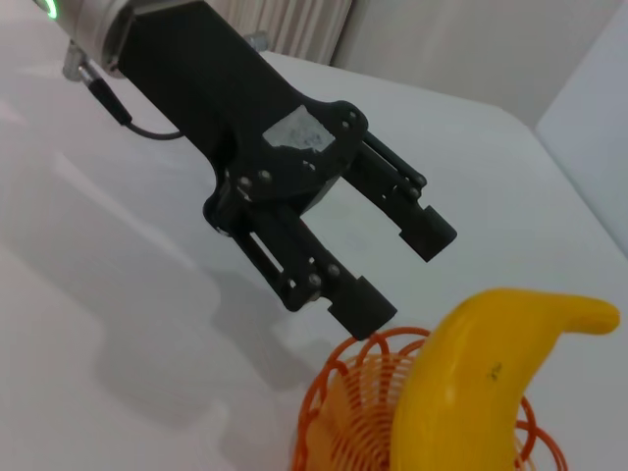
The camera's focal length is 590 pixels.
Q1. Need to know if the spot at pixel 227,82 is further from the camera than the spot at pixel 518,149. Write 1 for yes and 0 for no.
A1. 0

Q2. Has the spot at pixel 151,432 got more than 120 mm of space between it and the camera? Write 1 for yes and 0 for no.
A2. 1

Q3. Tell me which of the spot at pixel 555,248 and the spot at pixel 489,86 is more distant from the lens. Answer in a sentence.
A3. Given the spot at pixel 555,248 and the spot at pixel 489,86, the farther one from the lens is the spot at pixel 489,86.

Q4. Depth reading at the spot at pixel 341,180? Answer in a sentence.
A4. Looking through the camera, the spot at pixel 341,180 is about 433 mm away.

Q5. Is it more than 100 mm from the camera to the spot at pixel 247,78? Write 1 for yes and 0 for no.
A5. 1

